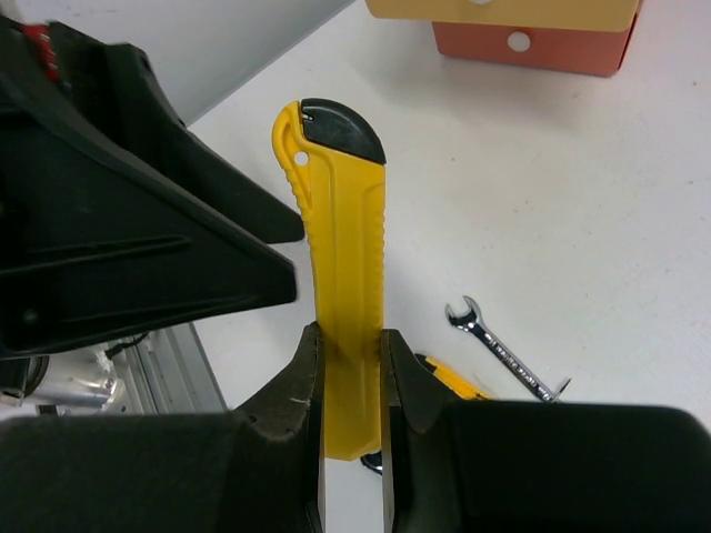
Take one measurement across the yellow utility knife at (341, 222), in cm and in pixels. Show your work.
Physical span: about 12.1 cm
Endpoints: (320, 99), (379, 445)
Span in pixels = sqrt((379 - 320)^2 + (445 - 99)^2) = 351 px
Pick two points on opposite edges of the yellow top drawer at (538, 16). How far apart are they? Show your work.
Physical span: about 17.4 cm
Endpoints: (374, 16), (633, 16)
Span in pixels = 633 - 374 = 259 px
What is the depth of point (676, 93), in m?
0.394
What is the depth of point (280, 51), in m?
0.589
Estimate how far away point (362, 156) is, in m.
0.128
